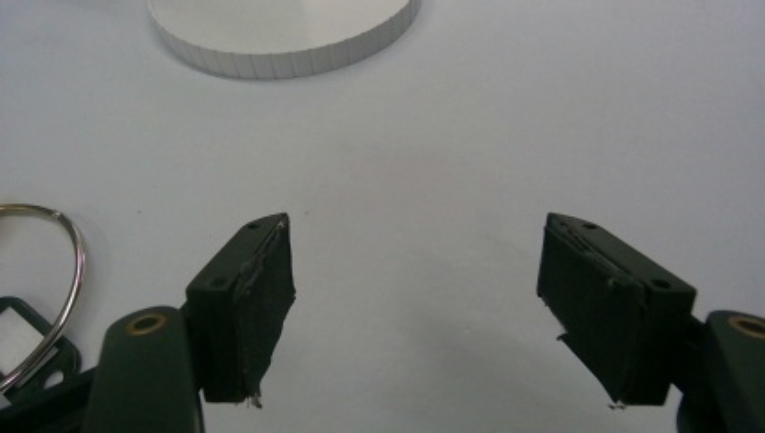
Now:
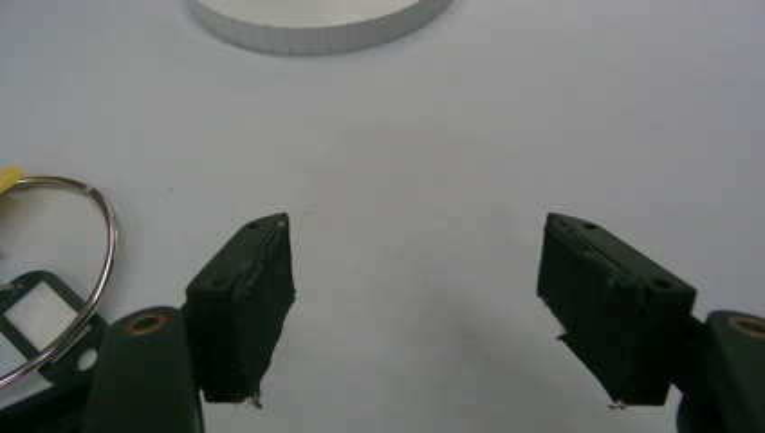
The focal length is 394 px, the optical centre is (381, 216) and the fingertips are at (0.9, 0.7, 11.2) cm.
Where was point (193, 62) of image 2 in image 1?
[162, 89]
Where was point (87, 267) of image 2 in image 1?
[54, 292]
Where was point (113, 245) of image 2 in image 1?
[81, 267]
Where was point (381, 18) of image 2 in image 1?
[341, 43]
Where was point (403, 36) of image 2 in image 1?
[364, 59]
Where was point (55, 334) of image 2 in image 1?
[21, 358]
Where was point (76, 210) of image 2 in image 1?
[44, 236]
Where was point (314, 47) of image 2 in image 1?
[281, 71]
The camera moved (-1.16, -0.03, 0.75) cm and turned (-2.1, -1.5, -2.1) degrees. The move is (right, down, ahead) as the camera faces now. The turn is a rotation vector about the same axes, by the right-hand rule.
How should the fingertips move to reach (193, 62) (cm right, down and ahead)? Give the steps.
Match in image 1: (162, 89)
Lens distortion: small, but the shift is too small to rely on once the turn is undone
Depth ~ 20.0 cm
Right of the camera = (x - centre x) * depth / focal length = (193 - 381) * 20.0 / 394 = -9.5 cm
Down from the camera = (y - centre y) * depth / focal length = (62 - 216) * 20.0 / 394 = -7.8 cm
From the fingertips = (right, down, depth) - fingertips = (-9.5, -7.8, 20.0) - (0.9, 0.7, 11.2) = (-10.4, -8.5, 8.8) cm
Between the fingers? no
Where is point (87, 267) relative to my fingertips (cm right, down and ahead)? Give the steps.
Match in image 1: (54, 292)
Lens distortion: small
Without the rotation = (54, 292) rotated by (2.1, 1.5, 2.1) degrees = (71, 264)
Parallax in x = 71 - 87 = -16 px
Pixels from centre = 71 - 381 = -310 px
Depth = (focal length * move right - pixels from centre * move ahead) / parallax = (394 * (-1.16) - (-310) * 0.75) / (-16) = (-457.04 - (-232.5)) / (-16) = -224.54 / (-16) = 14.0 cm
Right of the camera ~ -10.6 cm
Down from the camera ~ 1.9 cm
From the fingertips = (right, down, depth) - fingertips = (-10.6, 1.9, 14.0) - (0.9, 0.7, 11.2) = (-11.5, 1.2, 2.8) cm
Between the fingers? no
